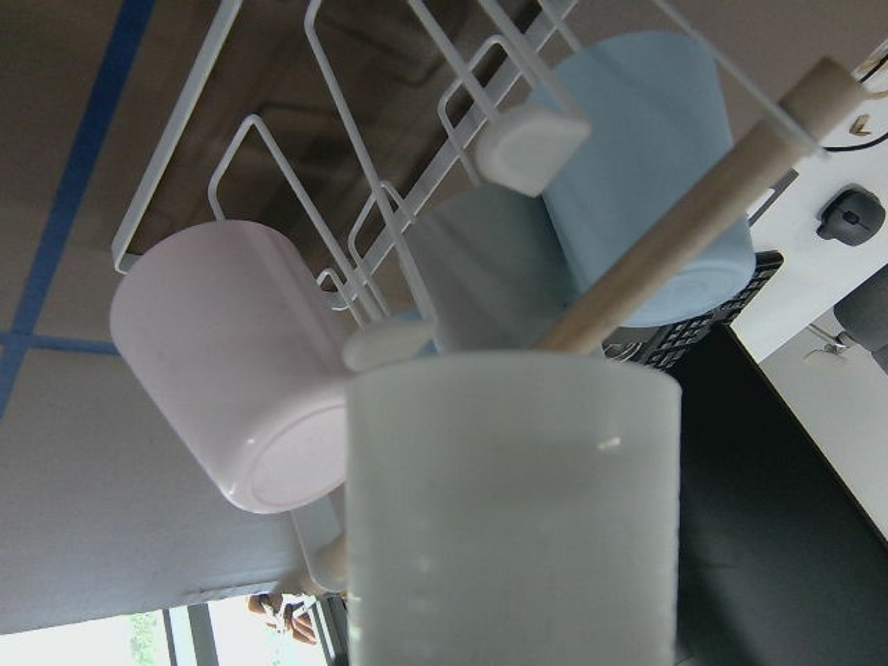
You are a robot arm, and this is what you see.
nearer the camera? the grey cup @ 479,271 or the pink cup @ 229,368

the pink cup

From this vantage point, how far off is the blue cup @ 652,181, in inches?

8.0 in

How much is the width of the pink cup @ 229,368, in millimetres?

63 mm

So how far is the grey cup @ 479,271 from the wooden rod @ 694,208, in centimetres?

9.3 cm

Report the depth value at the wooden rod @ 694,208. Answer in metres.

0.158 m

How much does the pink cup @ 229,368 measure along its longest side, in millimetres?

101 mm

